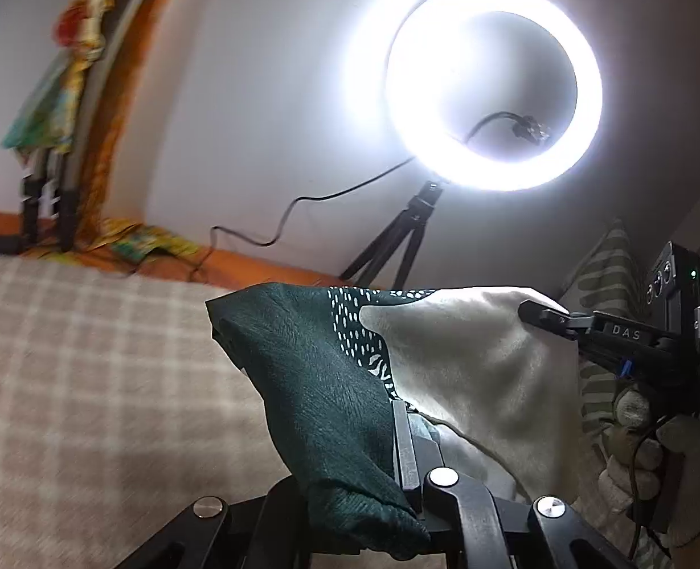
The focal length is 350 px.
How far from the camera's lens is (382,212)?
1.499 feet

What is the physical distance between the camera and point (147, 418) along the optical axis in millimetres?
218

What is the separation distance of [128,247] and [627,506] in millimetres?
515

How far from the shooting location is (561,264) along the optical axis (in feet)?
2.302

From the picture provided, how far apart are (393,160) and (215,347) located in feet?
0.964

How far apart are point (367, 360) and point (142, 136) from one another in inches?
12.86

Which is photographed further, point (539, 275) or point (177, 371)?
point (539, 275)

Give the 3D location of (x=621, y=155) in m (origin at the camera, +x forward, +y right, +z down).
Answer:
(0.506, 0.534, -0.277)

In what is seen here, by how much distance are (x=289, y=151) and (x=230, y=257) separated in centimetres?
15.1

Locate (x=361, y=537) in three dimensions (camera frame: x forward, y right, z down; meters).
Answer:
(0.060, 0.002, 0.053)

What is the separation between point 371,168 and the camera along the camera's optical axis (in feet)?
1.346

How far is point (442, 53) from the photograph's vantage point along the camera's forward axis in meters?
0.311

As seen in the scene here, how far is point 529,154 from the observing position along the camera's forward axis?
1.215ft

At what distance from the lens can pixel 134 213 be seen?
0.351 metres

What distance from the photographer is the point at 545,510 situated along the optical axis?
54 mm

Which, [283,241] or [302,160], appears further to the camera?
[283,241]

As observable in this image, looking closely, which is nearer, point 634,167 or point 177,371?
point 177,371
